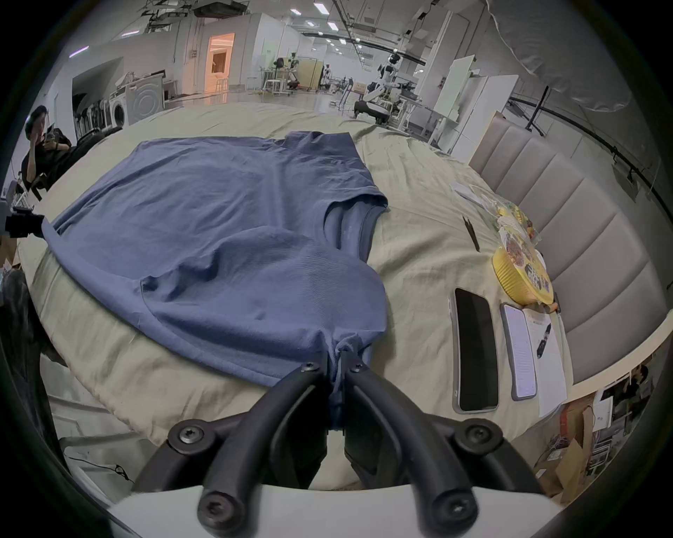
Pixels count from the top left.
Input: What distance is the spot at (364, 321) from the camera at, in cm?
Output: It's about 17.2 cm away.
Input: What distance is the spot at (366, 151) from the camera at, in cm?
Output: It's about 48.3 cm away.
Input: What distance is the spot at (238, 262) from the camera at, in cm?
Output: It's about 18.2 cm away.
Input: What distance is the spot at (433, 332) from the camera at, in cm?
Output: It's about 20.5 cm away.
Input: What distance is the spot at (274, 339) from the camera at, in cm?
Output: It's about 14.1 cm away.
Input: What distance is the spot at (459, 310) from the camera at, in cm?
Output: It's about 22.4 cm away.
